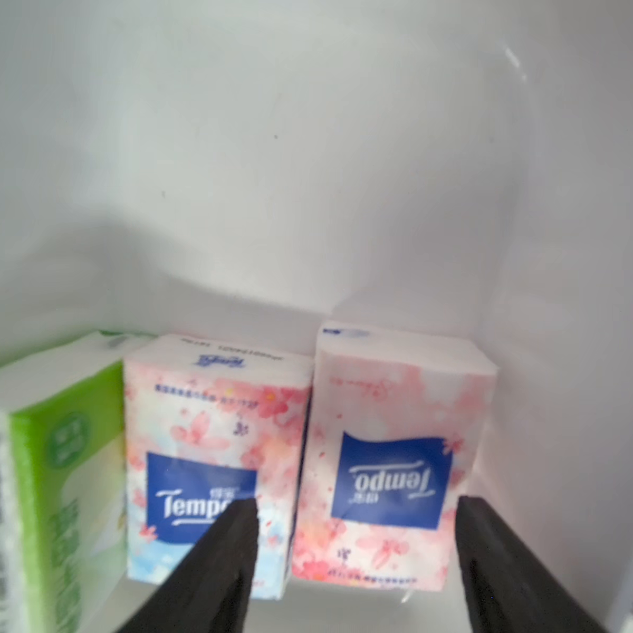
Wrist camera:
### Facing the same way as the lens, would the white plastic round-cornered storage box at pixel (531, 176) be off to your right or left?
right

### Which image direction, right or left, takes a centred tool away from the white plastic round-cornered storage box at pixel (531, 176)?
left

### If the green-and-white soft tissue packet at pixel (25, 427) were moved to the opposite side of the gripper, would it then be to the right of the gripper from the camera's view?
yes

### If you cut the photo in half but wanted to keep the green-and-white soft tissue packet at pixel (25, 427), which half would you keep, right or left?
left

